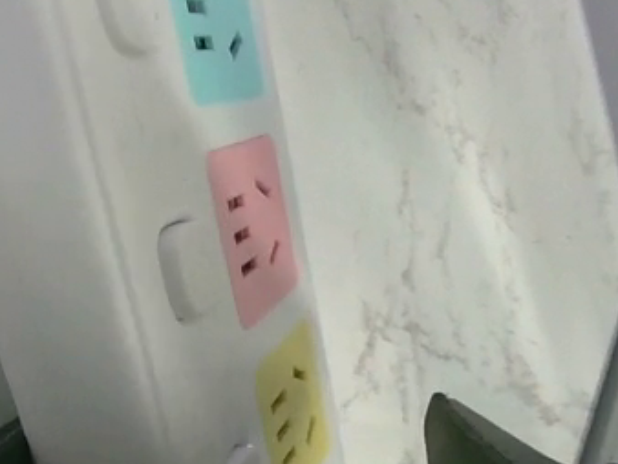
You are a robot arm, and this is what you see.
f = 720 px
the socket located at (244, 170) axial distance ahead of gripper:
3 centimeters
end effector lateral offset to the yellow outlet located at (291, 408):
Right 1 centimeter
